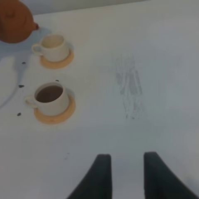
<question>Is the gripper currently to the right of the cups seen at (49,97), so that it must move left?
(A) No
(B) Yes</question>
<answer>B</answer>
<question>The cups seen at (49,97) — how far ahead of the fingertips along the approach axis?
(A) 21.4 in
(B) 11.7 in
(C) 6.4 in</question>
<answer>B</answer>
